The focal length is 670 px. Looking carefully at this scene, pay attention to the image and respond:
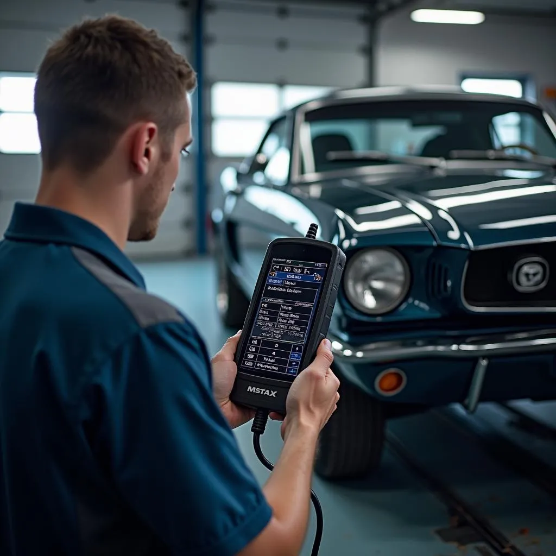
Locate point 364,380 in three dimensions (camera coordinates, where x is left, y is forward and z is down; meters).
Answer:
(-0.28, 2.20, 0.34)

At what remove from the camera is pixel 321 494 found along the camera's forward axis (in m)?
2.54

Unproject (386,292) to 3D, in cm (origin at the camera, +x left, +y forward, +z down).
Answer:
(-37, 228, 5)

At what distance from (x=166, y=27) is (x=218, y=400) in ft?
31.4

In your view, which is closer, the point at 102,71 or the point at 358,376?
the point at 102,71

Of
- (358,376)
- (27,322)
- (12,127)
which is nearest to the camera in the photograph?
(27,322)

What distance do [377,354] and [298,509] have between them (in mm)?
1243

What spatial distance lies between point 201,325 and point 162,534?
4.38m

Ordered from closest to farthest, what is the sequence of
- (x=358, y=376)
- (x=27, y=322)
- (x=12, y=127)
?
1. (x=27, y=322)
2. (x=358, y=376)
3. (x=12, y=127)

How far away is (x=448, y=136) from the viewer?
11.4 feet

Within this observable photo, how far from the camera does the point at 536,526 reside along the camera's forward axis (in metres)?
2.27

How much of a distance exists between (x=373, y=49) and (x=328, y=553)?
10.2 metres

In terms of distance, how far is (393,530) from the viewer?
7.52ft

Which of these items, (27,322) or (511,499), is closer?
(27,322)

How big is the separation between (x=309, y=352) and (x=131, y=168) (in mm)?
554

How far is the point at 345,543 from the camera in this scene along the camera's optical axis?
2.21m

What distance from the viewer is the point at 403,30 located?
11.3 metres

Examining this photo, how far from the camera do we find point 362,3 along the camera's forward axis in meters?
10.9

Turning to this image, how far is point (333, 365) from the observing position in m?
2.47

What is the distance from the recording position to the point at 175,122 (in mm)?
976

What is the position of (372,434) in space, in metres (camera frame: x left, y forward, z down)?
(-0.36, 2.52, 0.59)

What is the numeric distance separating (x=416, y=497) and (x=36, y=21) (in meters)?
8.90

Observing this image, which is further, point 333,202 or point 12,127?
point 12,127
